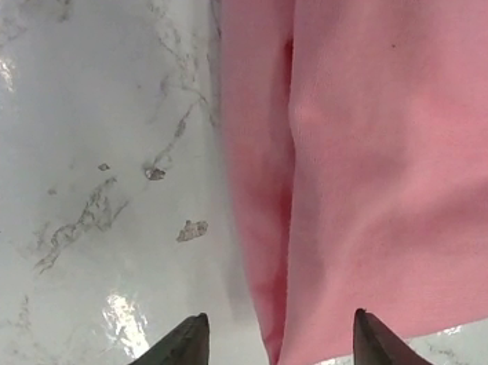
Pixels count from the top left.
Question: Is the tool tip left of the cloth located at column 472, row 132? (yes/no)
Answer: Yes.

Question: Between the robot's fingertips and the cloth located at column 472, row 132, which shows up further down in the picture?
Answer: The robot's fingertips.

